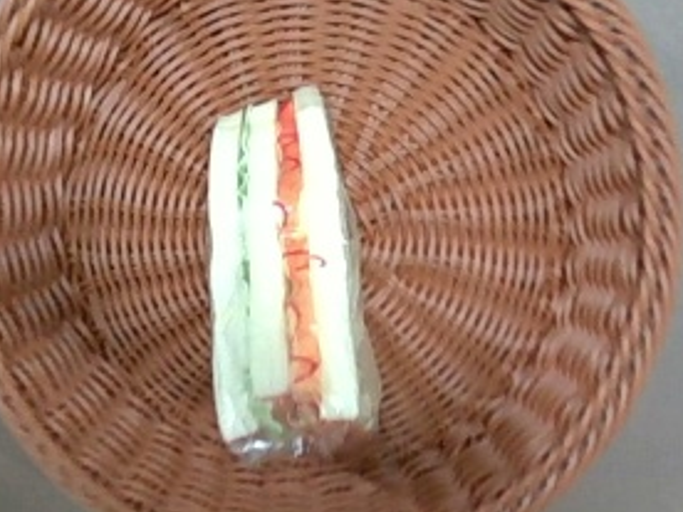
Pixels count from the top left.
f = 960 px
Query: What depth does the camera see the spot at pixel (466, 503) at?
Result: 39.4 cm.
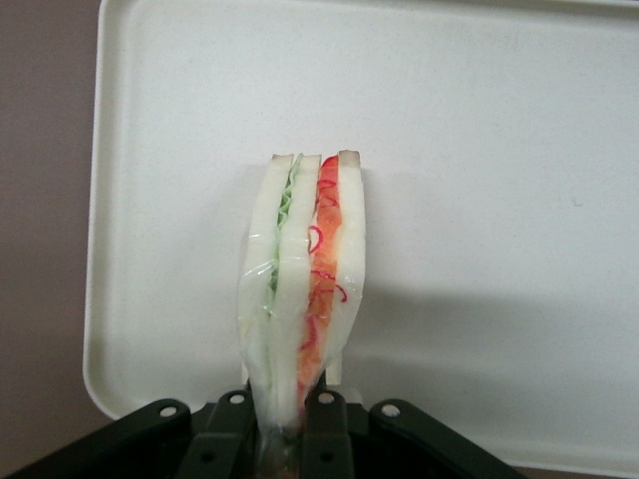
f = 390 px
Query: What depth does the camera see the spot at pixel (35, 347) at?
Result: 24.1 cm.
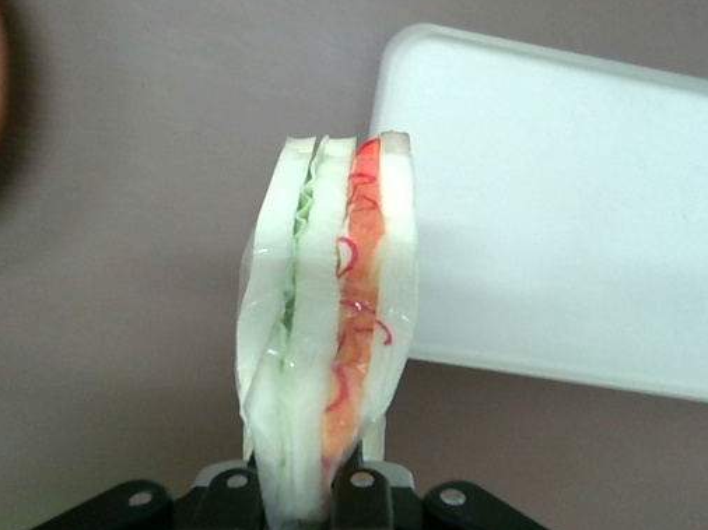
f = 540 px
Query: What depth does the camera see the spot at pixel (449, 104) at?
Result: 42.9 cm.
